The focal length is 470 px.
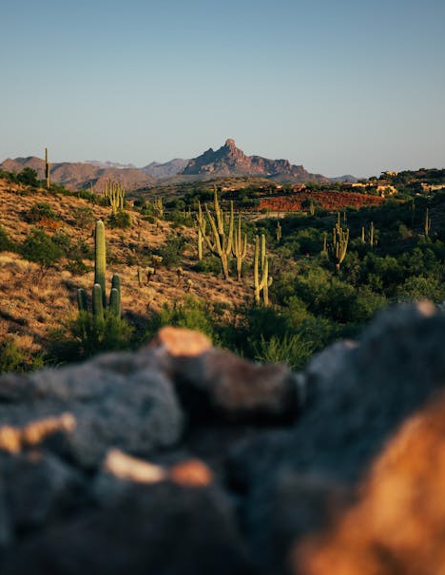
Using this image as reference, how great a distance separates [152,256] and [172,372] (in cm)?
1959

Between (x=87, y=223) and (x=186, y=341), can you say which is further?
(x=87, y=223)

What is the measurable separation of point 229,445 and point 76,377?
1.06 meters

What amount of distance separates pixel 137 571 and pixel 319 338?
8.86 m

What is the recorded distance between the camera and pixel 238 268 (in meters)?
20.9

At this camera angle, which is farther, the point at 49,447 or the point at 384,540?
the point at 49,447

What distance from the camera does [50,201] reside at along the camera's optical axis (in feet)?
96.4

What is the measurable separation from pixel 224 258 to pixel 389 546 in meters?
19.3

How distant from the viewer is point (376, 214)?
39.5m

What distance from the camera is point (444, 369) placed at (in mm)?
1883

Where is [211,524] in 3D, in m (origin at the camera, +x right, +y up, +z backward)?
(-0.04, -0.83, -1.67)

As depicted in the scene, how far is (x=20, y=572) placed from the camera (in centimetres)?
151

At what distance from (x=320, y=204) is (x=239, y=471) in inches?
2030

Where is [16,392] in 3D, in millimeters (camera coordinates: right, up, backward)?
(-1253, -636, -2895)

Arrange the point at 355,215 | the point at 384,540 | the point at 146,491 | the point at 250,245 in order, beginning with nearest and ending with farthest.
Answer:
the point at 384,540 → the point at 146,491 → the point at 250,245 → the point at 355,215

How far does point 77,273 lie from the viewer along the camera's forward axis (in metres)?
17.0

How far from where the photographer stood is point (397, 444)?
5.48 feet

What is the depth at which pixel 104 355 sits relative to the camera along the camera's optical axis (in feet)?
10.4

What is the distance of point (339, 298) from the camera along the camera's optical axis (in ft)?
53.0

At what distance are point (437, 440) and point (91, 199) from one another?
3380 cm

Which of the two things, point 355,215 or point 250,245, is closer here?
point 250,245

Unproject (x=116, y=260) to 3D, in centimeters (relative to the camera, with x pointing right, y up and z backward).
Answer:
(-454, 114, -2033)

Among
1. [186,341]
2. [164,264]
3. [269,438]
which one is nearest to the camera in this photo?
[269,438]
